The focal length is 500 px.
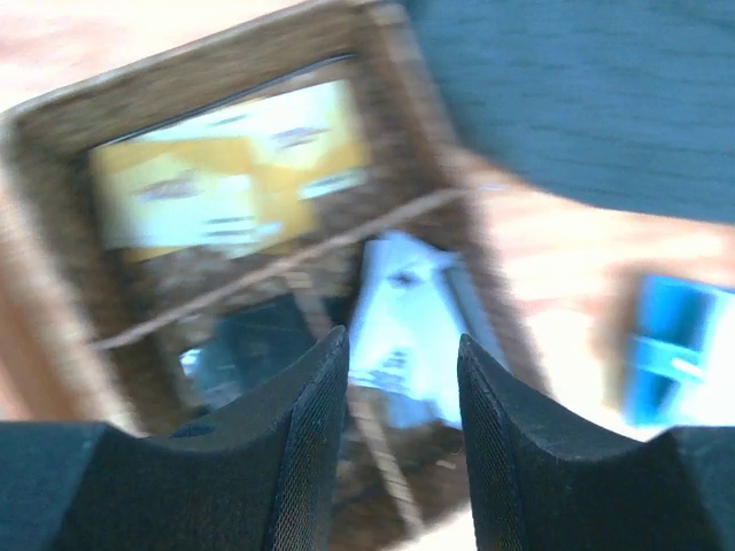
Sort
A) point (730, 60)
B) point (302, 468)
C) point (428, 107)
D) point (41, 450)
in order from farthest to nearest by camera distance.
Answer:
point (730, 60) → point (428, 107) → point (302, 468) → point (41, 450)

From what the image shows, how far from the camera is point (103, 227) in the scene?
11.55 inches

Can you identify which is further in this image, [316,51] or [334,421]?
[316,51]

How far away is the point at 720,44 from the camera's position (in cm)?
32.6

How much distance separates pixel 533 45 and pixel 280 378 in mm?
295

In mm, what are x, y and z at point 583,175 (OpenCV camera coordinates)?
(147, -68, 327)

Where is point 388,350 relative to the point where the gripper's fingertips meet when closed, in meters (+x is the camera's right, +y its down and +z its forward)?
(0.003, 0.024, 0.141)

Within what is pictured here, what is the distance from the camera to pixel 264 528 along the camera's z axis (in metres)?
0.062

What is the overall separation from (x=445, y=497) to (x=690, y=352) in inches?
7.02

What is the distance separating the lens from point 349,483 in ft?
0.998

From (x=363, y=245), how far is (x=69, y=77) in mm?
196

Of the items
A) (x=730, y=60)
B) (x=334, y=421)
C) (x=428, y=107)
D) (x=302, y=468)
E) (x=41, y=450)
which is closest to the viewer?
(x=41, y=450)

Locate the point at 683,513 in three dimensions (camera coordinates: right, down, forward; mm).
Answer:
(22, 17, 32)

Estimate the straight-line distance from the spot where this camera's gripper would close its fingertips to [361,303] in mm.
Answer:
152

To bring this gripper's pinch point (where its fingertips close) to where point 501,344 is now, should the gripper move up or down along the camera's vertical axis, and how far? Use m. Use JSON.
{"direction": "down", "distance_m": 0.022}

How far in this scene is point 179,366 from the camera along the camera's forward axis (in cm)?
30.3

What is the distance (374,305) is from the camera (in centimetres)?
29.1

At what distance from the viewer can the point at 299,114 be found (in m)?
0.306

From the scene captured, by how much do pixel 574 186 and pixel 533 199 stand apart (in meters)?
0.028

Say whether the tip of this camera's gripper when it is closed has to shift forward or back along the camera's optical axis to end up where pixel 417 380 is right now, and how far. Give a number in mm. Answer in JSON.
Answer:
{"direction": "forward", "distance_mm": 144}

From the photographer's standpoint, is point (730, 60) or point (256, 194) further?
point (730, 60)

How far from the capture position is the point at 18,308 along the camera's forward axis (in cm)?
28.9

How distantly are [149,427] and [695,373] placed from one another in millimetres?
312

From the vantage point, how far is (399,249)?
297mm

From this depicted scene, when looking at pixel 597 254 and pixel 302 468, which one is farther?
pixel 597 254

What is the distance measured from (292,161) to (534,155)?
154 mm

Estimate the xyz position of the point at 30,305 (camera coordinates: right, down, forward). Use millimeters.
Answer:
(-193, 18, 296)
